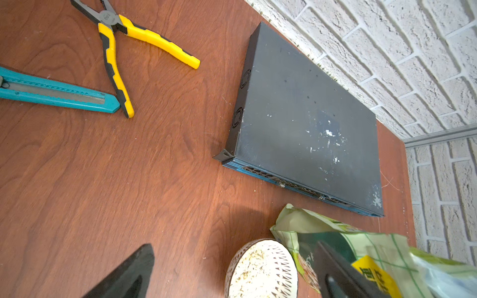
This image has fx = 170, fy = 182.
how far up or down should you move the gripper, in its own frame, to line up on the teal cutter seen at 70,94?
2.2 inches up
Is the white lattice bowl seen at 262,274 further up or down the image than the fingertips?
down
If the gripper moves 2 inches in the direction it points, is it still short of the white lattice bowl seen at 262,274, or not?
yep
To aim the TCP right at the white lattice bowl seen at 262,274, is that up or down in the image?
down
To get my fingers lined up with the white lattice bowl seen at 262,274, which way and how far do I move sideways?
1.6 inches right
